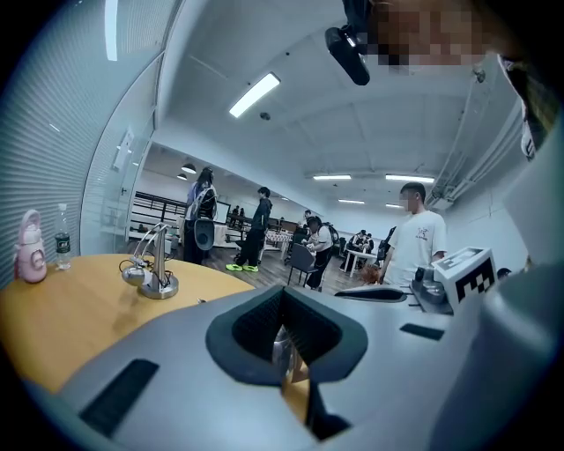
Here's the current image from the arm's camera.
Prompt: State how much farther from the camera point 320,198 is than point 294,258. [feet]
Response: 11.9

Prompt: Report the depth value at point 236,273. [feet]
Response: 7.5

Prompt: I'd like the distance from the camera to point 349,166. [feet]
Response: 14.3

